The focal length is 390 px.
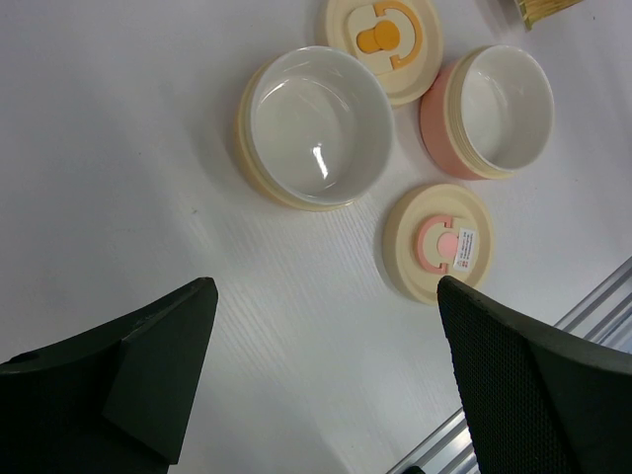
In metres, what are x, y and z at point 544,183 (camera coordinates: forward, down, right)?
(0.425, -0.061, 0.249)

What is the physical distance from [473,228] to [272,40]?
0.244 meters

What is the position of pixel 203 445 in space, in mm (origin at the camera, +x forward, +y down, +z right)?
(297, 162, -91)

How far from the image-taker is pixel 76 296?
0.851 ft

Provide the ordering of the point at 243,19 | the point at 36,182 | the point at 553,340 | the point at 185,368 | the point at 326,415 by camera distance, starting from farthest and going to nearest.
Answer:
1. the point at 326,415
2. the point at 243,19
3. the point at 36,182
4. the point at 185,368
5. the point at 553,340

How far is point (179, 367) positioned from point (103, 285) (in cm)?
18.7

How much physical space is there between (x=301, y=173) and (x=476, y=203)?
0.573 ft

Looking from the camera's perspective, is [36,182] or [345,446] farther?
[345,446]

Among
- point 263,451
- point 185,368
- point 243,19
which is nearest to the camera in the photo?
point 185,368

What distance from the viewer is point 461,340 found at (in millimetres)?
124

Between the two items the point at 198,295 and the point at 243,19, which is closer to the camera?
the point at 198,295

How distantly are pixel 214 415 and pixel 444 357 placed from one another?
0.225 m

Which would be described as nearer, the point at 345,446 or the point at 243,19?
the point at 243,19

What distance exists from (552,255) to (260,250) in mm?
339

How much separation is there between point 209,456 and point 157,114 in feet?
0.862

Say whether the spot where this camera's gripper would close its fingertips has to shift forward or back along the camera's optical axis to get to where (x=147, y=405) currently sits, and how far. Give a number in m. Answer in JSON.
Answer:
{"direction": "back", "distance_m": 0.054}

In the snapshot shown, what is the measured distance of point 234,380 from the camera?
30.4 centimetres

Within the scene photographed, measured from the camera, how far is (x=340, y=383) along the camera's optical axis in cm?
34.1

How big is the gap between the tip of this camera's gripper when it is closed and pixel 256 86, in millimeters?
161

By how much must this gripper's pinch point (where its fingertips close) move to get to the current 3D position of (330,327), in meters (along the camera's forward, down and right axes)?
(0.185, 0.058, 0.007)

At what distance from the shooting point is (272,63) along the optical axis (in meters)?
0.251

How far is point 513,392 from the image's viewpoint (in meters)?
0.089

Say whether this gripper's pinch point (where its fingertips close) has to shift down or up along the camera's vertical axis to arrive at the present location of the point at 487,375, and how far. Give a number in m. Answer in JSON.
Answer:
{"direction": "down", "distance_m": 0.018}

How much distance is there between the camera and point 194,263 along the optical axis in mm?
288

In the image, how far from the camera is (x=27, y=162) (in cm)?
24.5

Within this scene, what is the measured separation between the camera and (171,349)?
4.29 inches

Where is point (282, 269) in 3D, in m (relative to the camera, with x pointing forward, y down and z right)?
(0.315, 0.026, -0.031)
